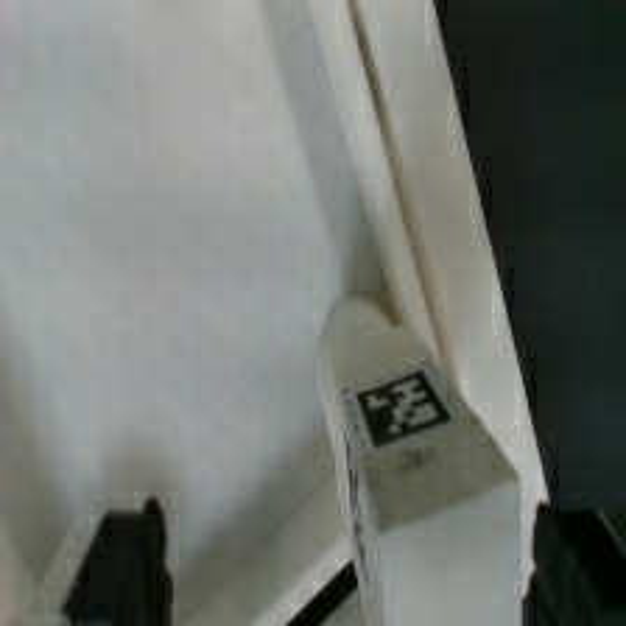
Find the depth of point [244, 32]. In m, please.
I'd estimate 0.156m.

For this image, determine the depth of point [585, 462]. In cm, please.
Its depth is about 20.9cm.

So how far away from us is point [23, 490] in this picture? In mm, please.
Estimated at 168mm.

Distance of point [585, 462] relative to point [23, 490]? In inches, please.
Close to 9.5in.

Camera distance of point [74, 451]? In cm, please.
About 16.9cm.

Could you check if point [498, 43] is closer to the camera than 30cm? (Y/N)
Y.

